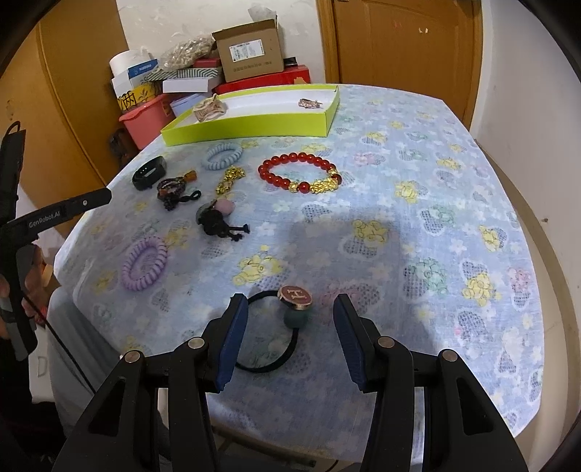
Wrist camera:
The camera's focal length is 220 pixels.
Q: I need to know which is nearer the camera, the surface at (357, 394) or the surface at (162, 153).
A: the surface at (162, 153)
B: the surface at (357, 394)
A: B: the surface at (357, 394)
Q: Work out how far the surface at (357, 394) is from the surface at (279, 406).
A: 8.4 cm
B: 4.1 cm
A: B: 4.1 cm
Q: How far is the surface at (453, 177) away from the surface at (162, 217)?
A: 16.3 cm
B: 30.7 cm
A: B: 30.7 cm
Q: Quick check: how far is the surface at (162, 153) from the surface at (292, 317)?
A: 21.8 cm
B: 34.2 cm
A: B: 34.2 cm
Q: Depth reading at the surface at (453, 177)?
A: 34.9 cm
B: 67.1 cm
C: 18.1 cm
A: C: 18.1 cm
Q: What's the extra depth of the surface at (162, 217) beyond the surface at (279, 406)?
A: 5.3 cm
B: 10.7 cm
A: B: 10.7 cm
